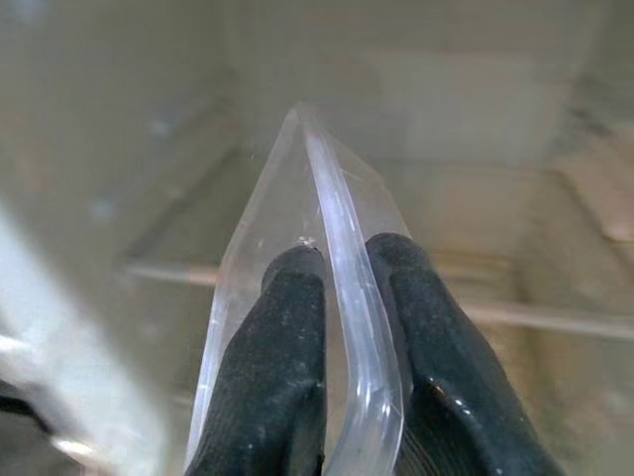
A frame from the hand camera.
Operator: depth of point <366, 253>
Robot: 8.7 cm
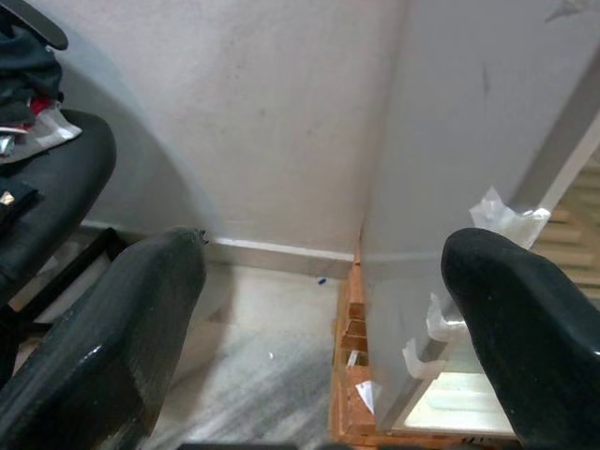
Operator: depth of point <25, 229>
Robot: 48.4 cm
